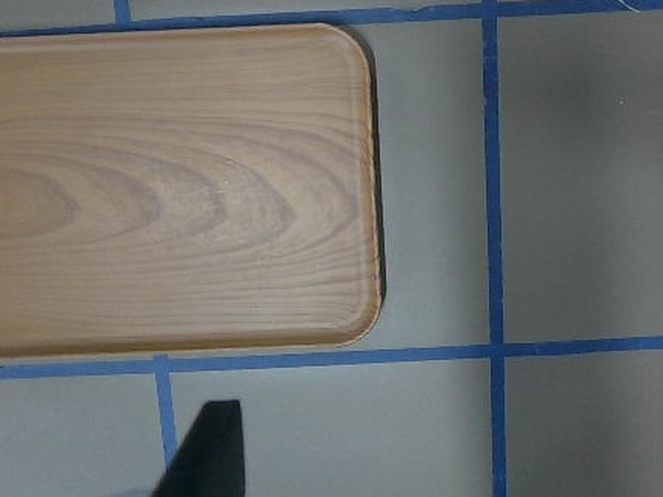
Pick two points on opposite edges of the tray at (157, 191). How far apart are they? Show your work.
Actual size ≈ 22.5 cm
Edge pixels: (137, 32), (151, 350)
Apparent size = sqrt((151 - 137)^2 + (350 - 32)^2) = 318 px
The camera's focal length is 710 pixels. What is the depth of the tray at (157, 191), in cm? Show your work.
Depth = focal length * actual size / apparent size = 710 * 22.5 / 318 = 50.2 cm
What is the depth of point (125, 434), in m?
0.524
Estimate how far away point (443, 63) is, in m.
0.479
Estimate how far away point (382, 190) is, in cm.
49.4
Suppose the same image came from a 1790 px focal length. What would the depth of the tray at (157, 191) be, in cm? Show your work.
Depth = focal length * actual size / apparent size = 1790 * 22.5 / 318 = 126.7 cm
